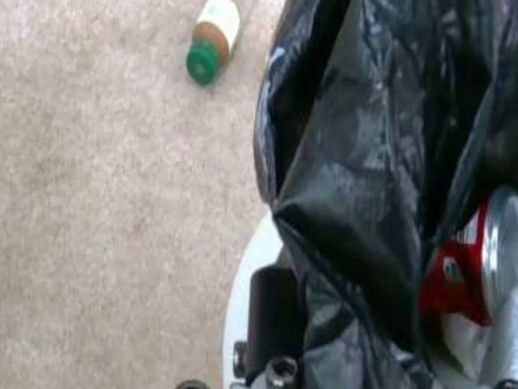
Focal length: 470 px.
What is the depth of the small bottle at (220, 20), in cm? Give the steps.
Real span ≈ 5.5 cm
Edges: (200, 12), (240, 29)
Apparent span = √((240 − 200)² + (29 − 12)²) = 43 px
Depth = focal length × real span / apparent span = 470 × 5.5 / 43 = 60.1 cm
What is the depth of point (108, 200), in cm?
51.5
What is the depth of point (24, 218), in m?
0.478
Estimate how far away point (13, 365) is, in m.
0.425
